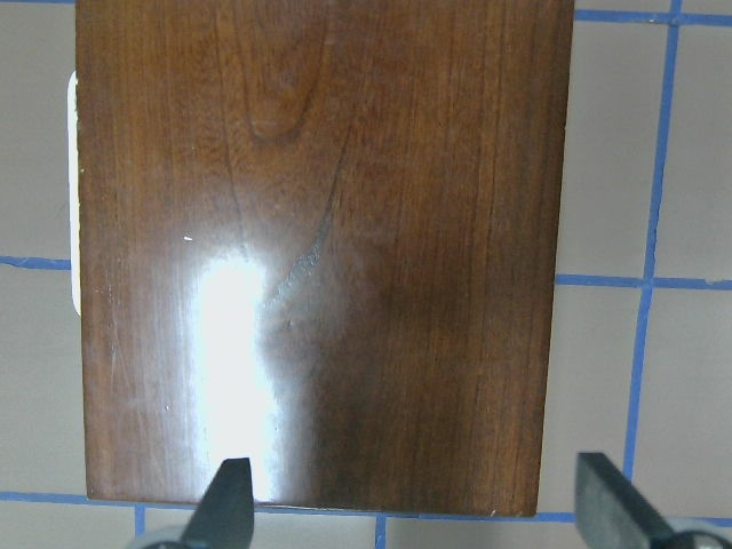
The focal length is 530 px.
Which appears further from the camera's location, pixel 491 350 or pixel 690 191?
pixel 690 191

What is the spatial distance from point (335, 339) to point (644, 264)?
0.354 metres

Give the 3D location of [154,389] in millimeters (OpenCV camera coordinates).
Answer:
(-119, 63, 294)

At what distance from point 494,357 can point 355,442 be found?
9.1cm

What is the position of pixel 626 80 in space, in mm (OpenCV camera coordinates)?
(234, -178, 482)

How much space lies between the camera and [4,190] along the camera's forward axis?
0.496 meters

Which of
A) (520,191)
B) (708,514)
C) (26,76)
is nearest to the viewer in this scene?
(520,191)

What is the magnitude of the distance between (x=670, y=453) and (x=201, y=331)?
478mm

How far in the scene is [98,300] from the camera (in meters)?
0.288

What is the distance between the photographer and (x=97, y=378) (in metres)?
0.293

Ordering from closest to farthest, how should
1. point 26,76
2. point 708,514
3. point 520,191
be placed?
point 520,191 → point 26,76 → point 708,514

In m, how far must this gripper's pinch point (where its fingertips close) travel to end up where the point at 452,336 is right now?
0.136

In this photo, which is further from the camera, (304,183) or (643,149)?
(643,149)

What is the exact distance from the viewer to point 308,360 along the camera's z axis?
292mm

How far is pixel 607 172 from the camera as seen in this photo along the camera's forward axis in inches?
19.37

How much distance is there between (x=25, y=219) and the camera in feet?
1.636

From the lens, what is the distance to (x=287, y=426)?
0.972 ft

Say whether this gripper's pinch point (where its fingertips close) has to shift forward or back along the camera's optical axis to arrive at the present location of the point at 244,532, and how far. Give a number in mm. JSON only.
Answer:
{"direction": "back", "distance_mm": 23}

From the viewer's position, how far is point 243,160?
28.0 cm

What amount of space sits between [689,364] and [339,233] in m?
0.414

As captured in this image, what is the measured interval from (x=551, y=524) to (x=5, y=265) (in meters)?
0.591

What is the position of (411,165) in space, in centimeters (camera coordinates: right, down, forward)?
(2.2, -5.9, 28.0)

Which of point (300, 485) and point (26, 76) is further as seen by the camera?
point (26, 76)

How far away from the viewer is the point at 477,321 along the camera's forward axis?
28.9 cm

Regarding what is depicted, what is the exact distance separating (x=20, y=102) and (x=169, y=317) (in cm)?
34.4

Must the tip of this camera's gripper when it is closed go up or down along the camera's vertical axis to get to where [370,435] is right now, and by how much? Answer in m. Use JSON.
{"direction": "down", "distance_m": 0.031}

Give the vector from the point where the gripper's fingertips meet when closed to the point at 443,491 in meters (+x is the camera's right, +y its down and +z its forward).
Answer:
(0.029, 0.064, 0.140)
